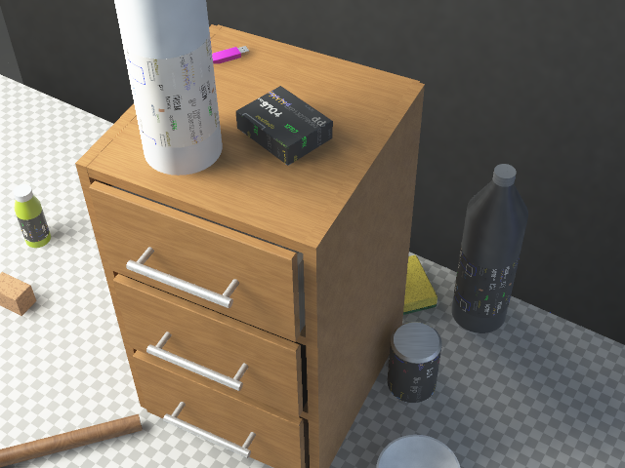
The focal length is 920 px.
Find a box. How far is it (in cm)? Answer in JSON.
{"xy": [284, 125], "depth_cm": 103.0}
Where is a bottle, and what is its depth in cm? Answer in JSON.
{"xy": [489, 253], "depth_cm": 133.9}
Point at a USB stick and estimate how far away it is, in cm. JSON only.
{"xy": [229, 55], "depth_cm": 115.6}
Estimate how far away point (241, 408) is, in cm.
121.9
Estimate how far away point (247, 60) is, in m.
1.159
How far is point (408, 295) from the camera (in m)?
1.495
